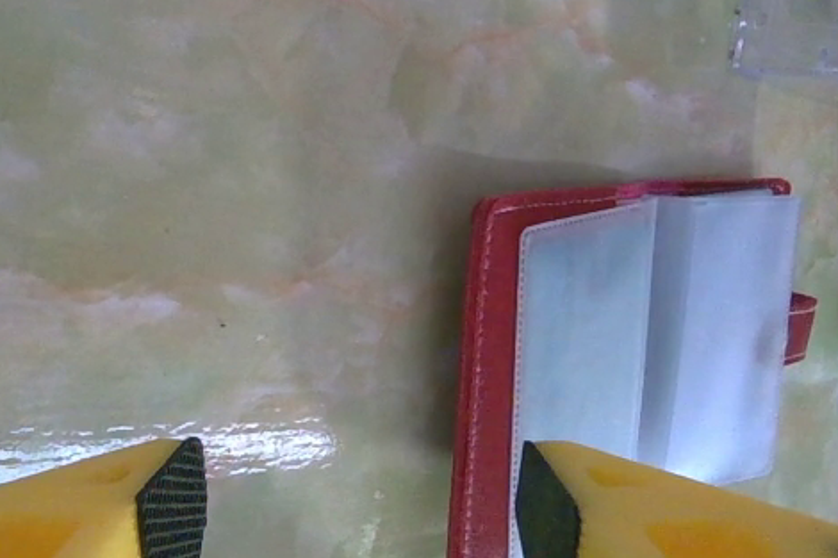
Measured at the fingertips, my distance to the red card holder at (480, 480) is 8 centimetres.
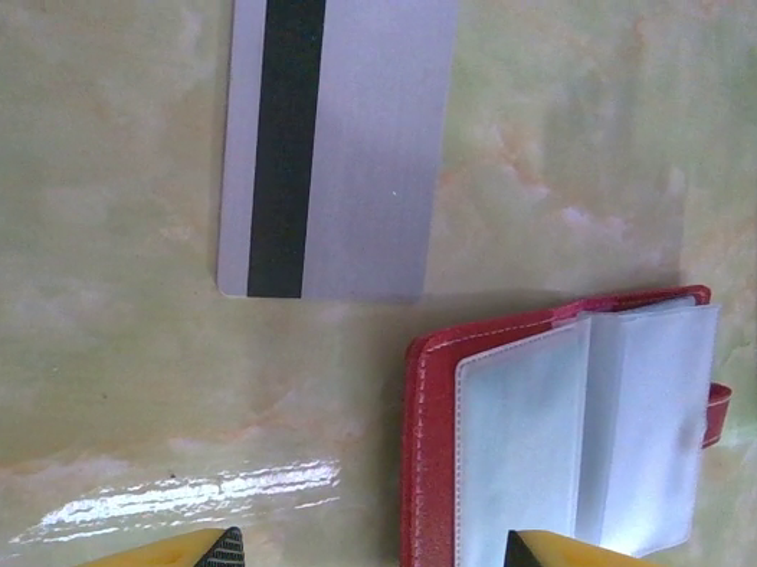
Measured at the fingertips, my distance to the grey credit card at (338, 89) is 9 centimetres.
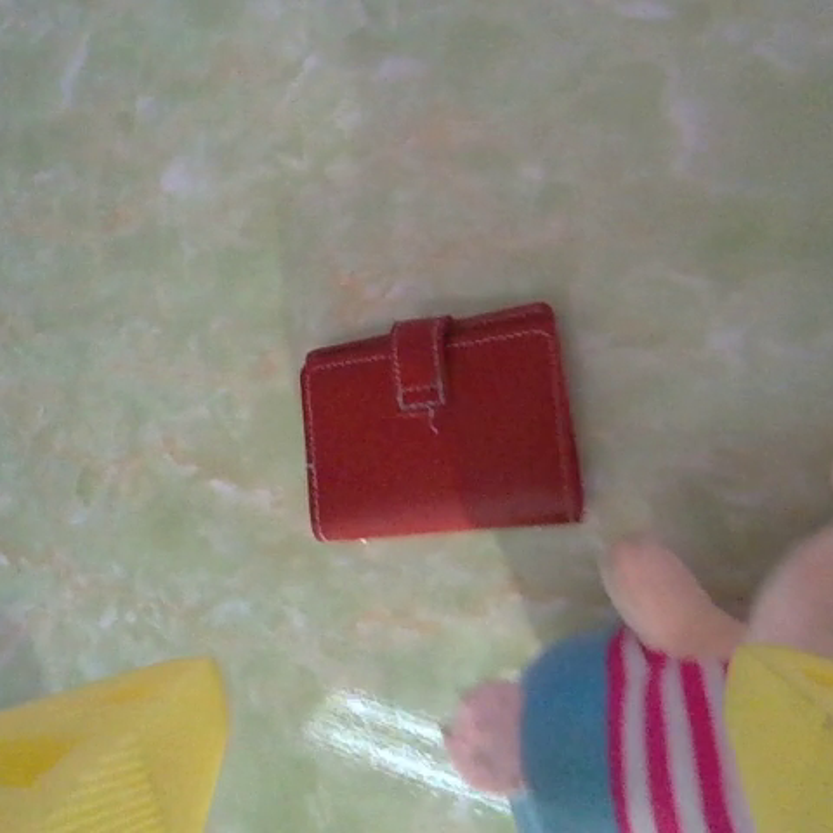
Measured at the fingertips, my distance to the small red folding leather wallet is 15 centimetres.
